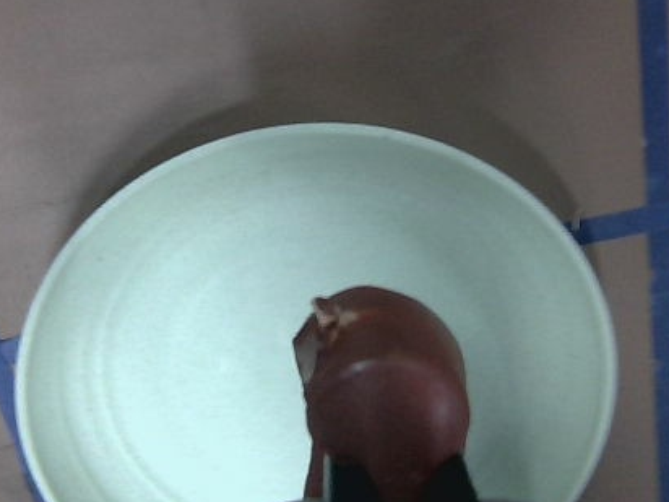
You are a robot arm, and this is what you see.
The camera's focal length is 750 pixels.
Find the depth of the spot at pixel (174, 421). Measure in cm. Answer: 28.0 centimetres
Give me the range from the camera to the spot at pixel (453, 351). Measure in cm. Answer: 15.0 centimetres
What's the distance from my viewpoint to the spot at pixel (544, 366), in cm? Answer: 27.1 centimetres
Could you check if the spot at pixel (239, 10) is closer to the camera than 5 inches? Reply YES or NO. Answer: NO
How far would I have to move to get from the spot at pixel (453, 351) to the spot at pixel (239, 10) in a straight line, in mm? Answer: 132 millimetres
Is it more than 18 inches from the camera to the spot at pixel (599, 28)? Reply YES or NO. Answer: NO
